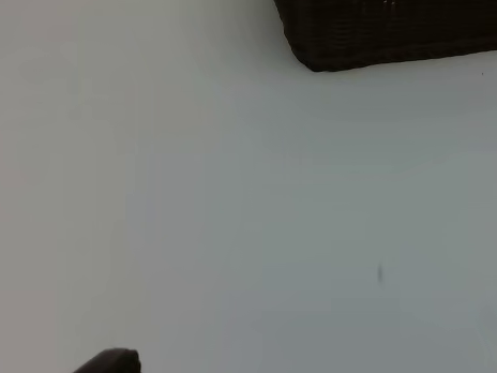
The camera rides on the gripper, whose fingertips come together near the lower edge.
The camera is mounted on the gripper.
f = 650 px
The gripper should point straight at the dark brown basket at pixel (396, 11). How far must it move in each in-plane direction? Report lengths in metres. 0.031 m to the right / 0.035 m up.
How far must the end effector move forward until its tips are level with the dark brown basket at pixel (396, 11)? Report lengths in metres. 0.269 m.
